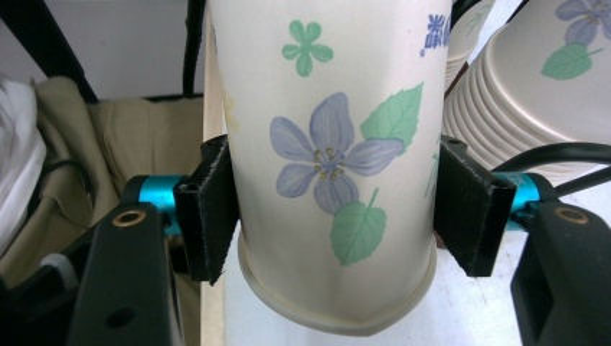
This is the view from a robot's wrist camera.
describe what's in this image A gripper with black padded jaws is holding a white paper cup printed with purple flowers and green leaves, with more stacked cups off to the right.
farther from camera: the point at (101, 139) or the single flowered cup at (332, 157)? point at (101, 139)
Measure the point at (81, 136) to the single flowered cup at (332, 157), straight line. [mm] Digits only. 340
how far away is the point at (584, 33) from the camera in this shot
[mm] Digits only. 97
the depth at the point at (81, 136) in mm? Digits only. 317
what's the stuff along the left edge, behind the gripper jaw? It's tan fabric with some white cloth next to it.
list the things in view paper cups, gripper jaws, black cables, tan fabric, white cloth, white surface
